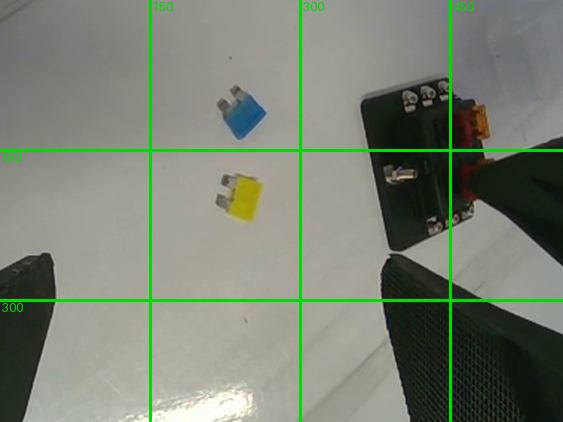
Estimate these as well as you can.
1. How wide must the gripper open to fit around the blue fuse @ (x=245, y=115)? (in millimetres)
19 mm
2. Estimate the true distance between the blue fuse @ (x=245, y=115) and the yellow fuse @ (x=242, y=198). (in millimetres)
39 mm
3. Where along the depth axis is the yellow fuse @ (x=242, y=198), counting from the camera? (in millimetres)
269 mm
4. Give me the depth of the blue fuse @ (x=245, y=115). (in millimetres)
270 mm
